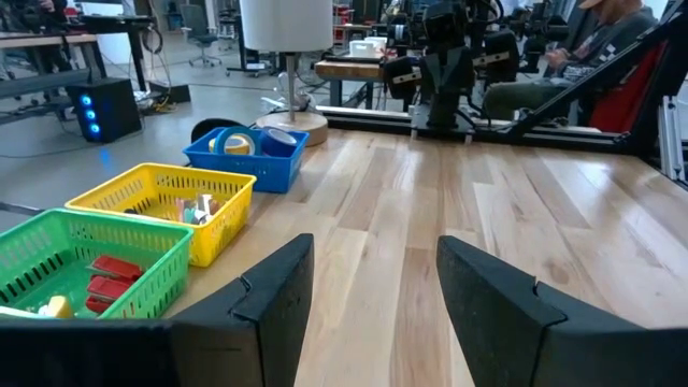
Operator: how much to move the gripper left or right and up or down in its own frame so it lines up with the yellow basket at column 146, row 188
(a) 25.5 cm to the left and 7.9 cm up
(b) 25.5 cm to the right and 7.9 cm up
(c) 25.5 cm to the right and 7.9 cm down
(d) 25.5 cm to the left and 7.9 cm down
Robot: (d)
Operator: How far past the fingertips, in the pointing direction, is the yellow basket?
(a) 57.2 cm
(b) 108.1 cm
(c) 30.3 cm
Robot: (c)
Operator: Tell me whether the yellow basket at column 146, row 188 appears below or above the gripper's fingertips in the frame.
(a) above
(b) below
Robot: (a)
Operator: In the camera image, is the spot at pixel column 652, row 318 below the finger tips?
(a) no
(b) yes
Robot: (b)
